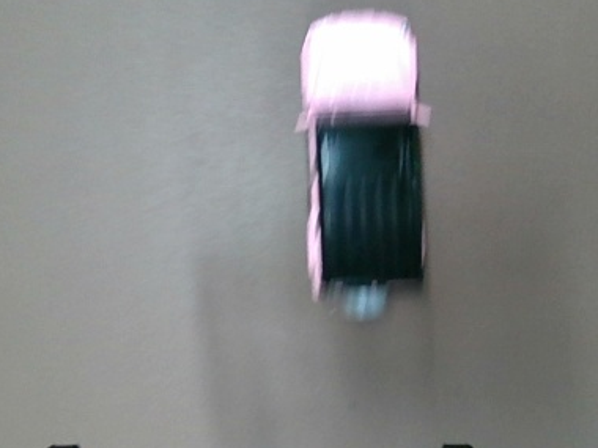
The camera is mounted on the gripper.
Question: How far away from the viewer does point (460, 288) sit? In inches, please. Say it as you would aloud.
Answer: eleven inches

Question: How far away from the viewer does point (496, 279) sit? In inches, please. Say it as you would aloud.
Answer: eleven inches

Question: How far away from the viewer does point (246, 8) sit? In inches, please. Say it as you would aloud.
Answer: eleven inches

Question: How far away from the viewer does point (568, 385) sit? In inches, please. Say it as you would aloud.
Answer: eleven inches

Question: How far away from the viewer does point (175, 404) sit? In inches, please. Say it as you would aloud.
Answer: eleven inches

